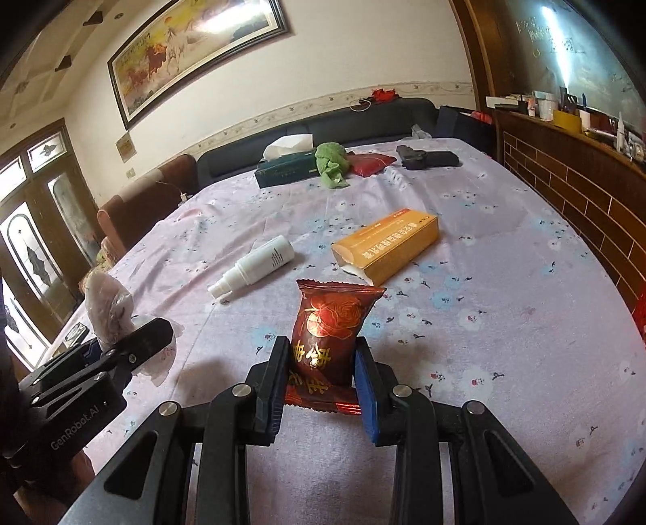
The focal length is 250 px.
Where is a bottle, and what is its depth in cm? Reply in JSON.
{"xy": [261, 261], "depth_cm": 24.8}
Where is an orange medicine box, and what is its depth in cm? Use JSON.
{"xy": [375, 252], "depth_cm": 20.7}
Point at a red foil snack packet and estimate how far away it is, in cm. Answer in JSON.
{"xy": [333, 312], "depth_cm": 11.6}
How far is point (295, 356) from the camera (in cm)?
11.0
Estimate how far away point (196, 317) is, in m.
0.240
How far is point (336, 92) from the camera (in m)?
1.349
